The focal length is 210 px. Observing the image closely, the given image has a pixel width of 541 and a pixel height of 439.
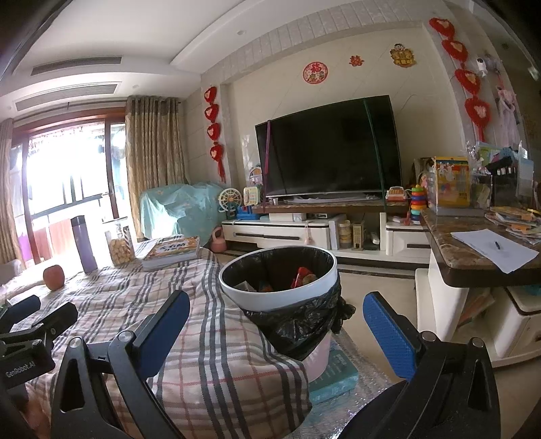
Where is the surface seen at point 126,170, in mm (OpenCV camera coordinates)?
(-1916, -801, 2105)

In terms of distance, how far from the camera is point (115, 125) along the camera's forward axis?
1993 millimetres

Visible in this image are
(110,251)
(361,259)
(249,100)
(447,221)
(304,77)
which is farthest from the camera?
(249,100)

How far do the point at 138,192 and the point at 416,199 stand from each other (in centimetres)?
292.9

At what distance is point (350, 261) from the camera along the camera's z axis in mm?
1435

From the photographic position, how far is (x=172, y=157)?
2.649 metres

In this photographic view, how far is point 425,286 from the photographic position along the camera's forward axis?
0.783 meters

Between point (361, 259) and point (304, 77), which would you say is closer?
point (361, 259)

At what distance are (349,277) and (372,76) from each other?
1622mm

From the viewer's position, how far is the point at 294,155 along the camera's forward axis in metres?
1.648

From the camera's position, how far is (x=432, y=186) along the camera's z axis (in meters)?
0.726

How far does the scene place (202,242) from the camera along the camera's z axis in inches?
78.93

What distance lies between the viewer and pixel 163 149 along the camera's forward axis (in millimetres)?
2504

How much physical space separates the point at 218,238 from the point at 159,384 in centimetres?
203.5

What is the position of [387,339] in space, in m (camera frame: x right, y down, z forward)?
(0.050, 0.048, 0.074)

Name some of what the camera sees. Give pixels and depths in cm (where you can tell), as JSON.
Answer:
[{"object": "trash bin", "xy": [324, 266]}, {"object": "black bag", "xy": [298, 324], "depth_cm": 26.1}, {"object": "teal block", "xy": [337, 371], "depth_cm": 35.2}]

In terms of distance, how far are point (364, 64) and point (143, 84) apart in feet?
8.398

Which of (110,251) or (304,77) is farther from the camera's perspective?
(304,77)
